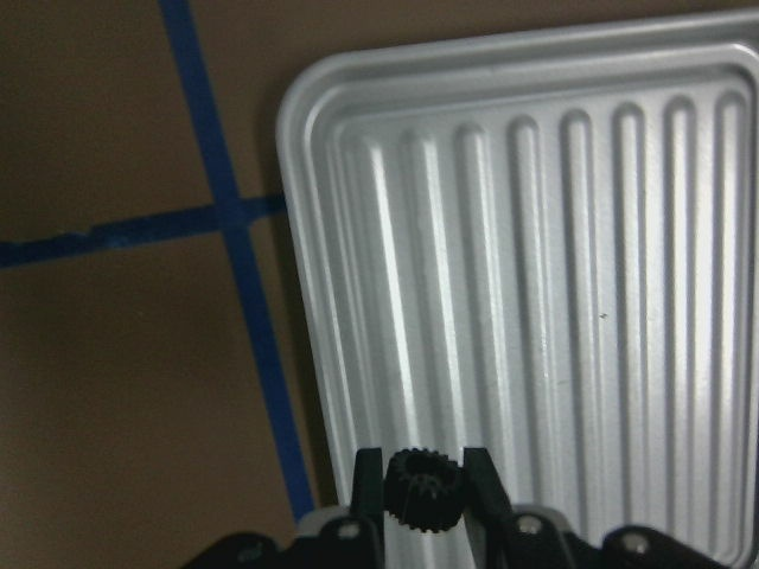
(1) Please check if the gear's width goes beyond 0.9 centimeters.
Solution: Yes
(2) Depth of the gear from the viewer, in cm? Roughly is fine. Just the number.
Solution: 14
